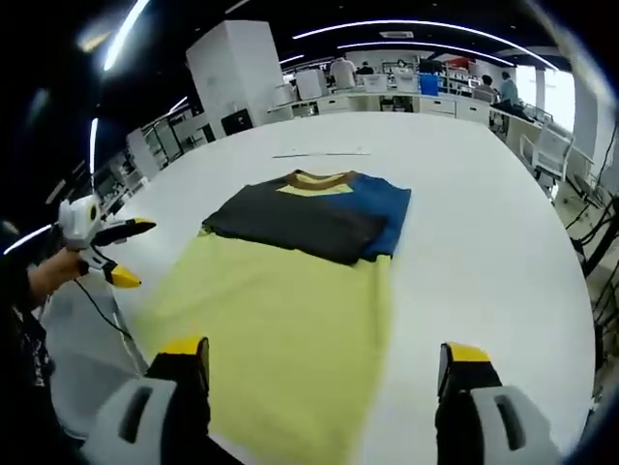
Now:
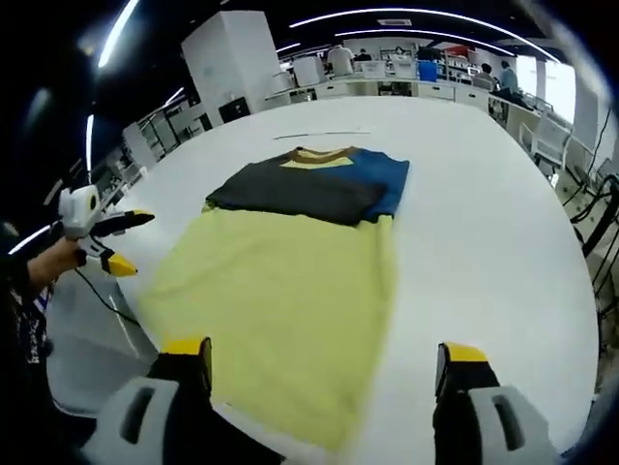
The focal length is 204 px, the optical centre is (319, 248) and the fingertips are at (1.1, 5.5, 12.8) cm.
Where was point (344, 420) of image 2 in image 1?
[336, 453]
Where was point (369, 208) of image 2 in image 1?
[368, 245]
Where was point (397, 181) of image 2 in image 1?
[397, 213]
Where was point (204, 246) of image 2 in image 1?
[200, 274]
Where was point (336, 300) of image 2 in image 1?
[330, 345]
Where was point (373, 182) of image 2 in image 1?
[373, 214]
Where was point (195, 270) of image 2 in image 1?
[192, 299]
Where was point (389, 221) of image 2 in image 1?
[387, 260]
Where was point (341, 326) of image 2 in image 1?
[335, 371]
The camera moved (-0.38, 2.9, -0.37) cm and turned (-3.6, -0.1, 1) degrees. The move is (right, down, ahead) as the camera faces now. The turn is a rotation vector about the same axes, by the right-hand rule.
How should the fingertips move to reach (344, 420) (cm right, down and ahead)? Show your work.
In image 1: (336, 453)
Lens distortion: too large to triangulate
Depth by eye: about 11.0 cm
Right of the camera: about 1.8 cm
Down from the camera: about 12.7 cm
From the fingertips = (right, down, depth) - fingertips = (1.8, 12.7, 11.0) - (1.1, 5.5, 12.8) = (0.7, 7.2, -1.8) cm
Between the fingers? no
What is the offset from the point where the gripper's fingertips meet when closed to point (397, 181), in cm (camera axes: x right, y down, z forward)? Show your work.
In image 1: (397, 213)
Lens distortion: too large to triangulate
Depth by eye: about 26.7 cm
Right of the camera: about 11.1 cm
Down from the camera: about -9.6 cm
From the fingertips = (right, down, depth) - fingertips = (11.1, -9.6, 26.7) - (1.1, 5.5, 12.8) = (10.0, -15.1, 13.9) cm
Between the fingers? no
